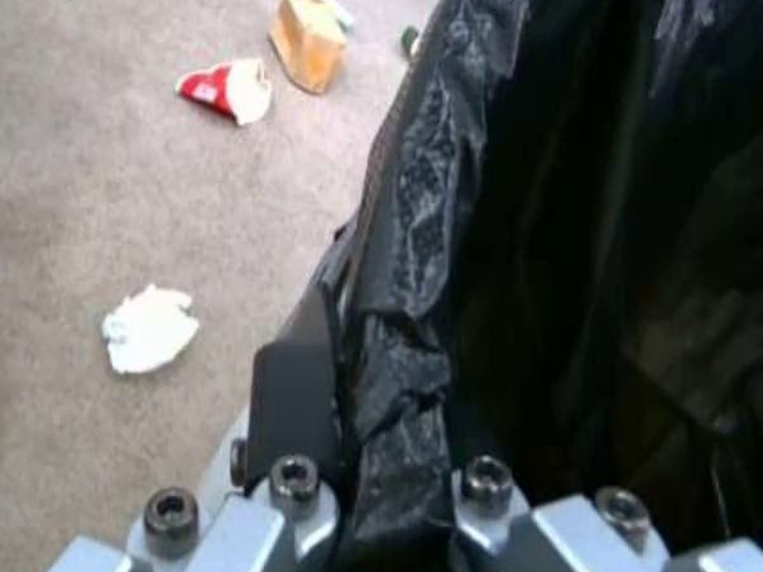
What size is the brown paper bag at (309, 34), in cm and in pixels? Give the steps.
Physical size ≈ 15.8 cm
Edges: (293, 80), (321, 0)
Apparent size = √((321 - 293)² + (80 - 0)²) = 85 px
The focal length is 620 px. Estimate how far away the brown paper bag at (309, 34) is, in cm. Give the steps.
Distance from the camera = focal length · physical size / apparent size = 620 · 15.8 / 85 = 115.2 cm
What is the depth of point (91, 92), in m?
0.896
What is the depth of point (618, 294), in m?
0.186
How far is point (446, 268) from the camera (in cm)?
11.5
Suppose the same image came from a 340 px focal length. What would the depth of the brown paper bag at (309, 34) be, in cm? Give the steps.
Distance from the camera = focal length · physical size / apparent size = 340 · 15.8 / 85 = 63.2 cm
